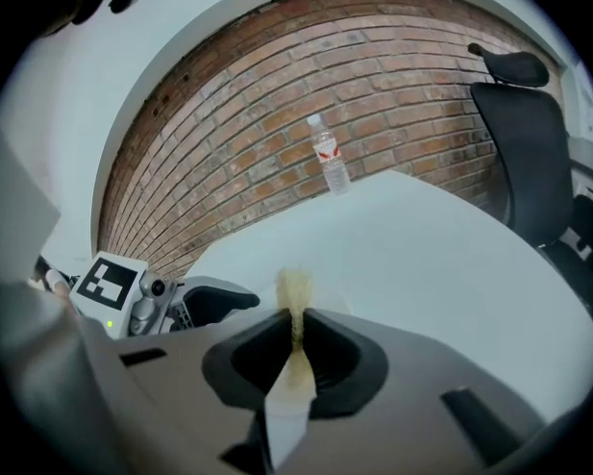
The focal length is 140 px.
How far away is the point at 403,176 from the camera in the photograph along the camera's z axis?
0.333m

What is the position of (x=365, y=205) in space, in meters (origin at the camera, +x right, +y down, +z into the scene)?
(0.154, -0.072, 0.301)

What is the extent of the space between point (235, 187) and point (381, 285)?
529 mm

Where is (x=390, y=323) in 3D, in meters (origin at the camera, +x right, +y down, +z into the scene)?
(0.088, 0.081, 0.111)

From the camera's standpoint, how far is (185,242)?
667mm

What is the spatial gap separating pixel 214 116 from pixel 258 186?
288 millimetres

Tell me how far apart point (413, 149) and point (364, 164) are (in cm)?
19.0

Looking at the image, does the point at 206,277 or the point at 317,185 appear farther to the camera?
the point at 317,185

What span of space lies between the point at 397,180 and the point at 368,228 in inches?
8.80

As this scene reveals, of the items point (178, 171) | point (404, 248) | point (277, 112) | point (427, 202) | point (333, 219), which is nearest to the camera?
point (404, 248)

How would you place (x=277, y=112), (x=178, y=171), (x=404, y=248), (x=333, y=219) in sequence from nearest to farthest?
(x=404, y=248), (x=333, y=219), (x=277, y=112), (x=178, y=171)

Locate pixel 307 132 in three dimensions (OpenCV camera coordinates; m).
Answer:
(0.032, -0.320, 0.385)

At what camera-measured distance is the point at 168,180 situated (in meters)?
0.492

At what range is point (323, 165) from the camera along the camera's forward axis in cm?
37.1

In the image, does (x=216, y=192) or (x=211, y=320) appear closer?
(x=211, y=320)

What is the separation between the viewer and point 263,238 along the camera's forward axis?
404 mm

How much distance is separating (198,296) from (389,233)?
0.934 feet

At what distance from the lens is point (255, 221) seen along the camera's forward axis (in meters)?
0.565

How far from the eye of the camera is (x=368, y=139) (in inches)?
14.82

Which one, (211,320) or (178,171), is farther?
(178,171)

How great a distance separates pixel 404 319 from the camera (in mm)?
106

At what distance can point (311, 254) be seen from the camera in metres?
0.252

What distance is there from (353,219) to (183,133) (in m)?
0.652
